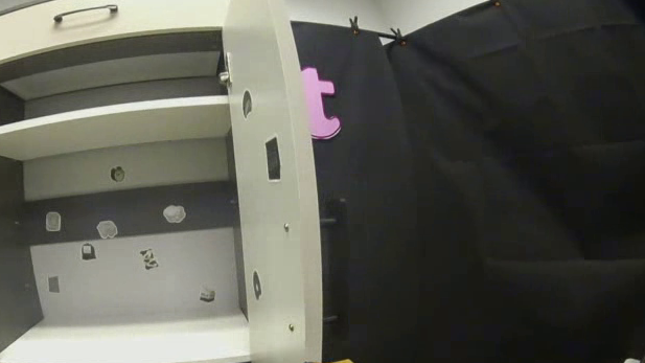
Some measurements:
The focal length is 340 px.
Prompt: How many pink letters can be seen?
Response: Just one

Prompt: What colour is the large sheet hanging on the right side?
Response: The hanging sheet is black.

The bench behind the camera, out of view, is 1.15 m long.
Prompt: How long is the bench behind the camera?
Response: 1.15 m

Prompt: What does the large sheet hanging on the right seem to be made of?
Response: Fabric

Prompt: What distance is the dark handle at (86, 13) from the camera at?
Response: Estimated at 411 mm.

